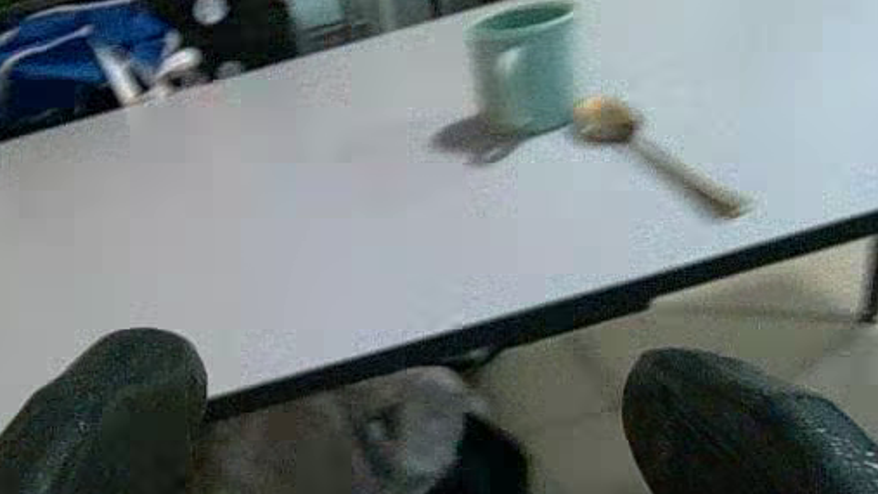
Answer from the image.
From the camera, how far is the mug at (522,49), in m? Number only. 0.476
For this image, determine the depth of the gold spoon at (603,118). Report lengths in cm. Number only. 48.1
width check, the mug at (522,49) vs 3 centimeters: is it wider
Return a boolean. true
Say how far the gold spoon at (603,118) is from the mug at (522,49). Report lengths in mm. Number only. 74
